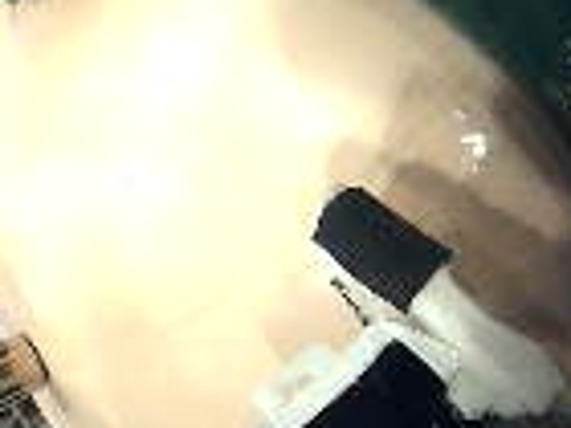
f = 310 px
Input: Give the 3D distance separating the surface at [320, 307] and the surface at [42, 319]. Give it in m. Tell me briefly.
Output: About 0.353 m apart.
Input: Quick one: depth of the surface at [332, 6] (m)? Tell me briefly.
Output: Maybe 0.090 m.
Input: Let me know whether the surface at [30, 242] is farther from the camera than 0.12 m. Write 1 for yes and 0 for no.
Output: 1
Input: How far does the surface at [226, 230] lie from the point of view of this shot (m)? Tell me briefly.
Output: 0.131 m or so.
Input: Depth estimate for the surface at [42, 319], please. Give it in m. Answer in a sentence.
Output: It's 0.286 m away.
